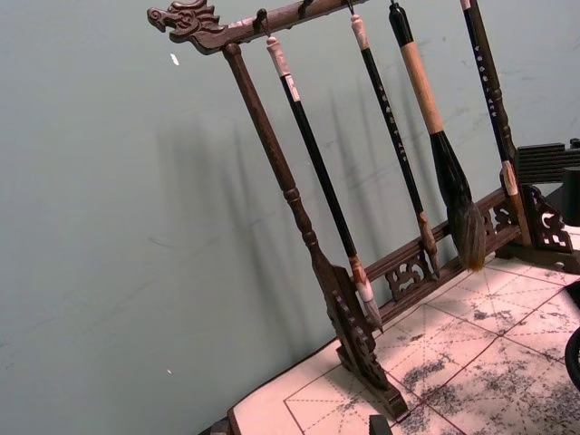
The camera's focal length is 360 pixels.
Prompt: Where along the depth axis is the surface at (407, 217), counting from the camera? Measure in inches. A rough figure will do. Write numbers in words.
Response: seventeen inches

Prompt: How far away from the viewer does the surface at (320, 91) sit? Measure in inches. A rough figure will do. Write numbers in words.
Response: fifteen inches

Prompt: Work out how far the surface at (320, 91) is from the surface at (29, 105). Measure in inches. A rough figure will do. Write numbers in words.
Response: eleven inches

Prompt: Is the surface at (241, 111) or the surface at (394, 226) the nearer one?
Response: the surface at (241, 111)

